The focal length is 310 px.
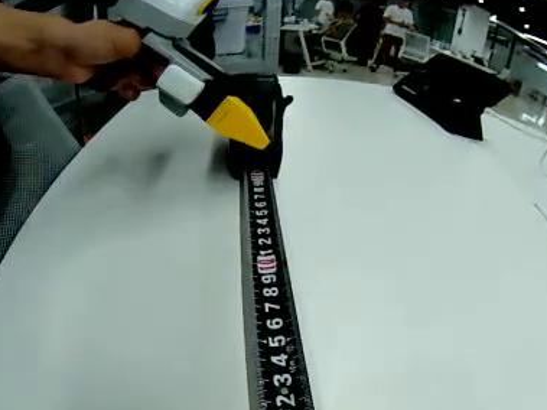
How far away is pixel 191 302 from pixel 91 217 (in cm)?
14.2

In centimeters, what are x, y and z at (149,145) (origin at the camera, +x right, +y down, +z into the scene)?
(-15.0, -7.9, 35.0)

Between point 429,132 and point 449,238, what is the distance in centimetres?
24.8

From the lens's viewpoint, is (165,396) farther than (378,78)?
No

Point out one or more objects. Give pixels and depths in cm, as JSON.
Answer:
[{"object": "case", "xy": [254, 160], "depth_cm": 26.0}, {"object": "blade", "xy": [266, 302], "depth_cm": 15.5}]

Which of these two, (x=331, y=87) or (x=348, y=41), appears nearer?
(x=331, y=87)

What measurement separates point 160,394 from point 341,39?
16.071 feet

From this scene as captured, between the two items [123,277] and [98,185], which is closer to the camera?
[123,277]

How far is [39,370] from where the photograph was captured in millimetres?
123

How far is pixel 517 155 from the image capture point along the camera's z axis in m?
0.400

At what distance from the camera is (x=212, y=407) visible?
0.387 feet

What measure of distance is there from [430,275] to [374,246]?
0.045 m

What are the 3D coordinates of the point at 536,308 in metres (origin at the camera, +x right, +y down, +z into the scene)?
(0.201, 0.065, 0.160)

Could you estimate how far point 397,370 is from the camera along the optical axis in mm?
132

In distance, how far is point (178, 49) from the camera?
26.5cm

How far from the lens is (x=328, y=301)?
169 mm

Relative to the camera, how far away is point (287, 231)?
0.216m

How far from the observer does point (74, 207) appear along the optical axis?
0.252 metres
